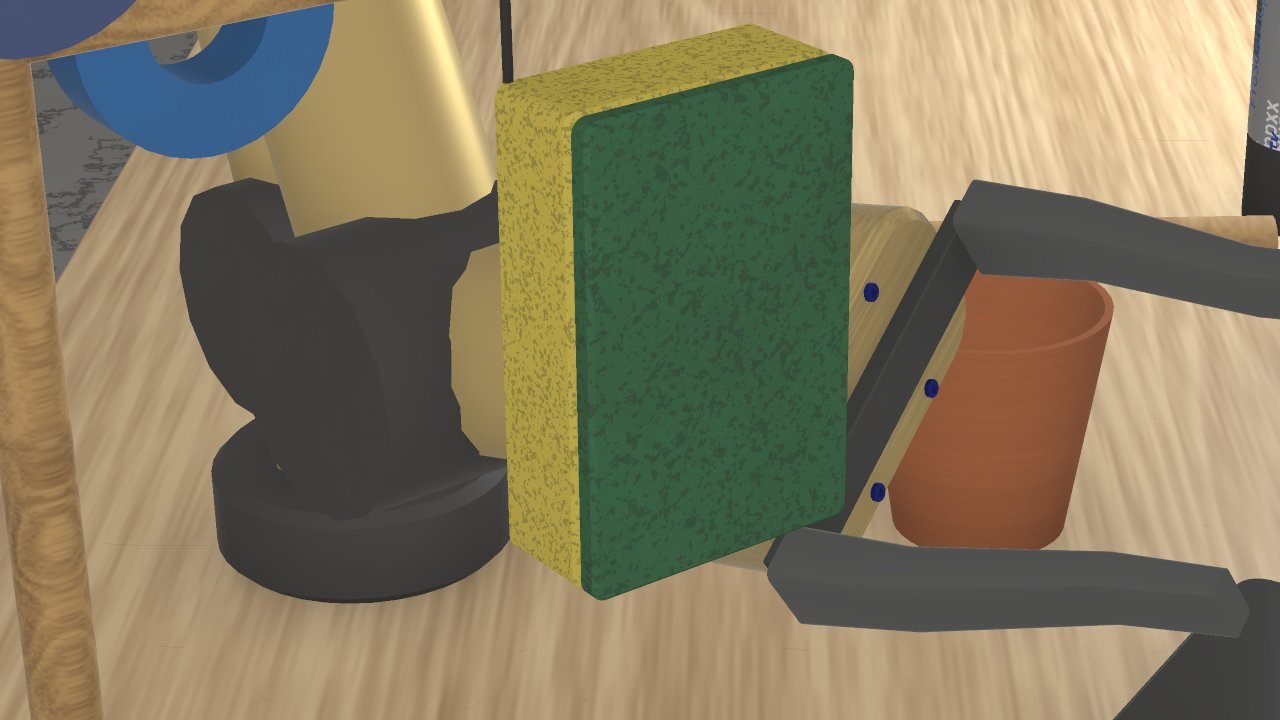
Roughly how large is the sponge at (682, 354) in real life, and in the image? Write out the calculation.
Real size ≈ 11.2 cm
Edge pixels: (672, 42), (690, 568)
Size in pixels = sqrt((690 - 672)^2 + (568 - 42)^2) = 526 px
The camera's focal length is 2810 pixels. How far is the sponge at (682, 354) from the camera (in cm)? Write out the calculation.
Distance = focal length * real size / size in pixels = 2810 * 11.2 / 526 = 59.8 cm
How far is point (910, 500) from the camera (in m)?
0.995
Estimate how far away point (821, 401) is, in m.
0.607
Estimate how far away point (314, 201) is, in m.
0.803
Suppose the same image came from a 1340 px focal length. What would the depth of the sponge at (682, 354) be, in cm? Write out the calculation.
Distance = focal length * real size / size in pixels = 1340 * 11.2 / 526 = 28.5 cm
